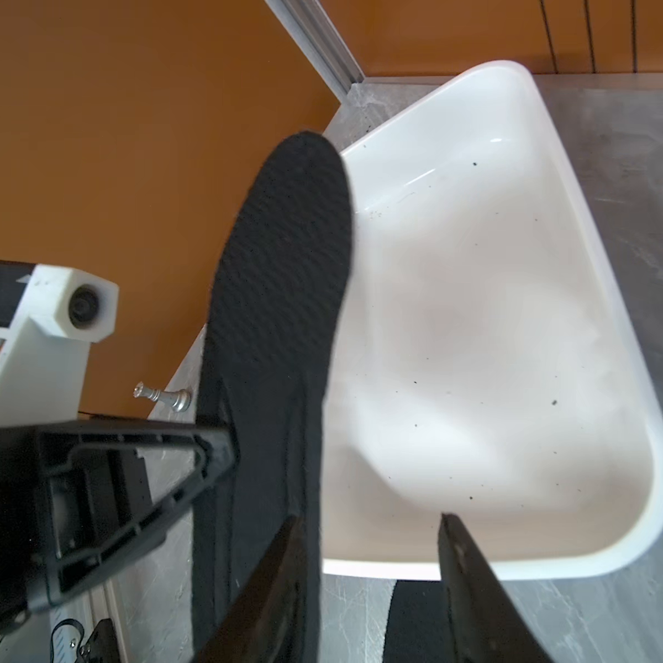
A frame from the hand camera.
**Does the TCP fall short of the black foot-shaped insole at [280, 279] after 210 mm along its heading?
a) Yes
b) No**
b

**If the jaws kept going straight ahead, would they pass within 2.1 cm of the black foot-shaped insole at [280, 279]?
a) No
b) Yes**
a

